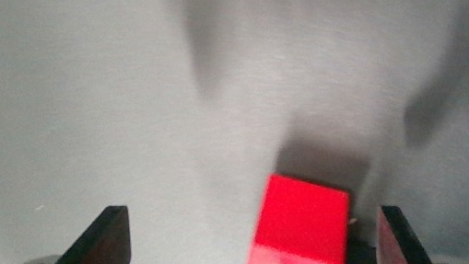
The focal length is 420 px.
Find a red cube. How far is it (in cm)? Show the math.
Location: (297, 247)
Endpoints: (253, 231), (345, 254)
Apparent size = √((345 - 253)² + (254 - 231)²) = 95 px
Real size ≈ 3.4 cm
Depth = focal length · real size / apparent size = 420 · 3.4 / 95 = 15.0 cm
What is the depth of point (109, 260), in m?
0.133
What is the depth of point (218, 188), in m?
0.205
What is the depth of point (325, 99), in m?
0.167
